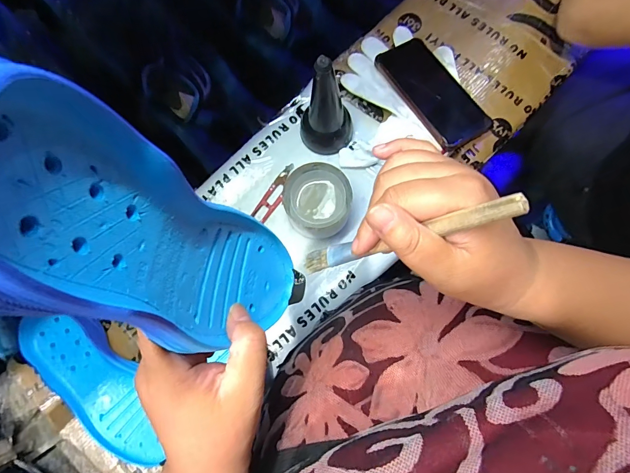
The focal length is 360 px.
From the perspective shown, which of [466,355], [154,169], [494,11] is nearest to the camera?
[154,169]

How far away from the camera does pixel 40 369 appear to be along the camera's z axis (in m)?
0.410

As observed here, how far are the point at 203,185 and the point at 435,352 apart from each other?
1.167 feet

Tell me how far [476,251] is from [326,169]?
262 millimetres

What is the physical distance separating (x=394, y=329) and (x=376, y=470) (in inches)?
4.99

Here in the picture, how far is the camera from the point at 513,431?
176mm

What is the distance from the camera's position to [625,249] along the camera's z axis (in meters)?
0.614

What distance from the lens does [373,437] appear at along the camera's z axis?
201 millimetres

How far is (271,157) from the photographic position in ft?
1.597

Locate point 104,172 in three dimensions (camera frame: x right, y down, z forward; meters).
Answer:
(-0.083, -0.025, 0.142)

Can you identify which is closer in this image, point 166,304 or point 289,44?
point 166,304

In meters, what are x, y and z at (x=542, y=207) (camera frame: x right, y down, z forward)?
(0.460, -0.059, 0.735)

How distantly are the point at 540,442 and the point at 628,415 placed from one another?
4.1cm

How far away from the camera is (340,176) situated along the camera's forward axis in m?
0.432

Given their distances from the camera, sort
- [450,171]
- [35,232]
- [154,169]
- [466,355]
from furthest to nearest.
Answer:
1. [466,355]
2. [450,171]
3. [154,169]
4. [35,232]

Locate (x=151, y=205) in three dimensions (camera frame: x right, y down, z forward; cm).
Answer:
(-7.5, -1.4, 16.5)

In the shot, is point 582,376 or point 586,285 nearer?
point 582,376

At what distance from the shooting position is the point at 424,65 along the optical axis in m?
0.510

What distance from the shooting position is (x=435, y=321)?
0.939ft

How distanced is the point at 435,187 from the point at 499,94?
1.312ft

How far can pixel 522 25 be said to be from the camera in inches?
20.80

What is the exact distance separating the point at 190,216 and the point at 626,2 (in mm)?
482

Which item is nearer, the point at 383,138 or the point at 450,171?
the point at 450,171
